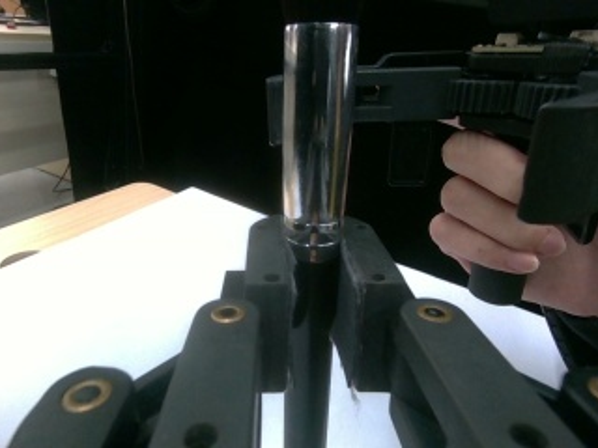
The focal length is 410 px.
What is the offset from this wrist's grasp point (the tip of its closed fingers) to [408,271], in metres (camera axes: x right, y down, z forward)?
(0.125, 0.048, 0.367)

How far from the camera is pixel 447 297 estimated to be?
0.448 meters

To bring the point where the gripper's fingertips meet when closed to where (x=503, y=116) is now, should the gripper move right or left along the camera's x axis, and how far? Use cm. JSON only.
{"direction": "right", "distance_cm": 7.5}

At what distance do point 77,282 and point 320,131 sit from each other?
1.183ft

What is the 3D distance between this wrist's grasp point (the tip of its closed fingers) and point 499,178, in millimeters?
96

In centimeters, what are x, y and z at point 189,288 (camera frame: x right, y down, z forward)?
(-10.6, 6.2, 38.5)

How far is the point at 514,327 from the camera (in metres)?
0.423

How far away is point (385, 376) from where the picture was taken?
7.0 cm

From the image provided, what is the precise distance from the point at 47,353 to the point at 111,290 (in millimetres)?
84

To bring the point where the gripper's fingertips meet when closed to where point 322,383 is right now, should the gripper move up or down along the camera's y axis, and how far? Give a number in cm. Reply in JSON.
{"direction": "down", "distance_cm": 2.9}

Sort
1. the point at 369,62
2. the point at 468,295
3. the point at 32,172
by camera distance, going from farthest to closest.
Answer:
the point at 32,172, the point at 369,62, the point at 468,295

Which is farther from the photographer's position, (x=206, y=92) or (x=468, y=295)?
(x=206, y=92)

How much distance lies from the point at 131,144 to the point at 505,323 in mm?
1310

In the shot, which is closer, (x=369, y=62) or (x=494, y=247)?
(x=494, y=247)

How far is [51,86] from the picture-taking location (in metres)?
1.494

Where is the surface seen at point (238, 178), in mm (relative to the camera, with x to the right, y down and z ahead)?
(-204, -152, 1339)

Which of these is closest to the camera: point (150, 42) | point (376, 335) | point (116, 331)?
point (376, 335)

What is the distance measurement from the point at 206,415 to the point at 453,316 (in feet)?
0.125

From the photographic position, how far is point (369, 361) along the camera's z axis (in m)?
0.070

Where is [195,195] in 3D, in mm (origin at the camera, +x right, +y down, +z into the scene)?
(-149, -41, 571)

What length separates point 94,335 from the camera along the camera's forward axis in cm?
31.1

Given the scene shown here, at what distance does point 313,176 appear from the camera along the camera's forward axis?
0.249ft

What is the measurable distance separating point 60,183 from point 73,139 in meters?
0.777

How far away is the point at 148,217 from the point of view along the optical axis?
0.492m

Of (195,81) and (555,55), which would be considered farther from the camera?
(195,81)

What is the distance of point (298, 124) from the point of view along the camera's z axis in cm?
7.8

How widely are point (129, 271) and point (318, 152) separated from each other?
363 mm
